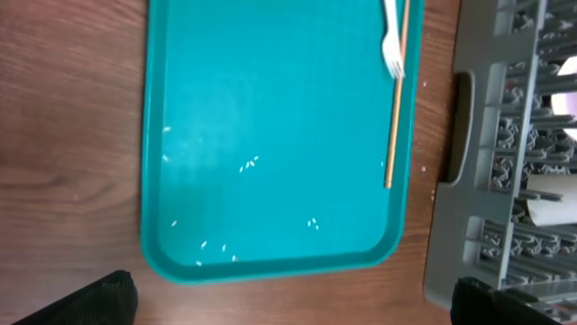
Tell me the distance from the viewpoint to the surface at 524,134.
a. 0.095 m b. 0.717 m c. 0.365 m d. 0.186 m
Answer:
c
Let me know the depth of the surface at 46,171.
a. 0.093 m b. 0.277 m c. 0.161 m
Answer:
b
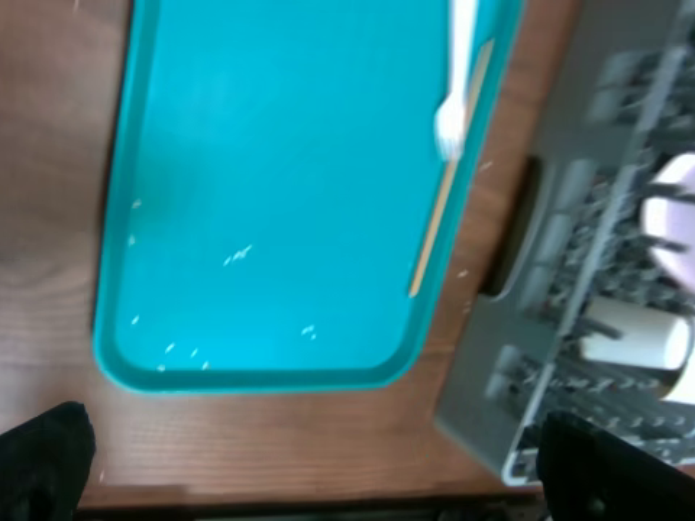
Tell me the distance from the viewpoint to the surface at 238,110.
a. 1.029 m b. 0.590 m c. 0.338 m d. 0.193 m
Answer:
c
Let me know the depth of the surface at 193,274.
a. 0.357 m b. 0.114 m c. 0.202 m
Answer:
a
